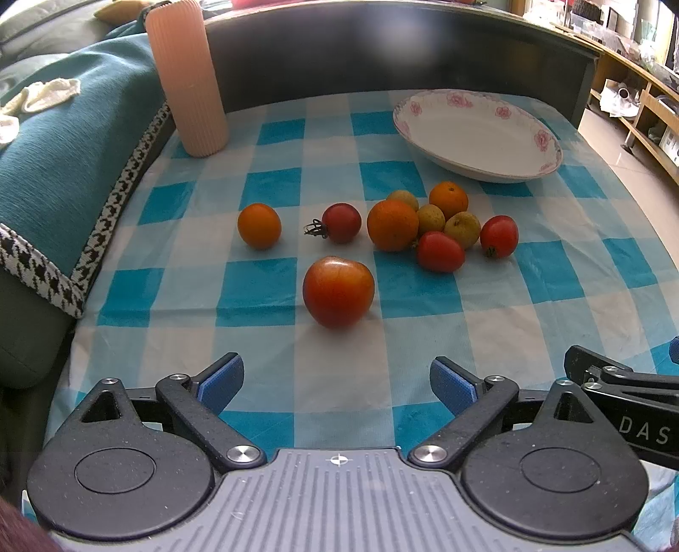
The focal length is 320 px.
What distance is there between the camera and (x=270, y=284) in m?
0.22

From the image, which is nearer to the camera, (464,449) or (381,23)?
(464,449)

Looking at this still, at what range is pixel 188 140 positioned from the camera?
302 millimetres

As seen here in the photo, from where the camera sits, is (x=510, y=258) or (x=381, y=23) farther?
(x=381, y=23)

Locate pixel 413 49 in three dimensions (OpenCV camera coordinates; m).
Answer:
(0.097, -0.306, 0.318)

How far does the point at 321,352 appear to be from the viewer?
19.0 cm

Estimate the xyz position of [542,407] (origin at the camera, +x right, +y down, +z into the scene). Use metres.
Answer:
(0.057, 0.034, 0.071)

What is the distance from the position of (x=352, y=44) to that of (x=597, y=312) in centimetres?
39.3

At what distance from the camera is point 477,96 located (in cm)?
31.4

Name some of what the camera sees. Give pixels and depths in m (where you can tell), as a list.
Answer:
- stemmed cherry tomato (340, 223): 0.223 m
- tall ribbed peach cylinder (187, 77): 0.239 m
- dark raised board (382, 52): 0.323 m
- blue-checked tablecloth (263, 298): 0.214 m
- teal blanket (63, 140)
- large red-orange tomato (338, 291): 0.175 m

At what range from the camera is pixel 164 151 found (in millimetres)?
335

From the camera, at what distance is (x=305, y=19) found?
10.92 inches

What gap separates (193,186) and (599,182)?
457 millimetres

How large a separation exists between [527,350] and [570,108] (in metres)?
0.47

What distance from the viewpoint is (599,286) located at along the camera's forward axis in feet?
0.64

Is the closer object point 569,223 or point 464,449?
point 464,449

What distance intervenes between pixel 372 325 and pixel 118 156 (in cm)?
30.2

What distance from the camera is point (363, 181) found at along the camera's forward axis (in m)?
0.28
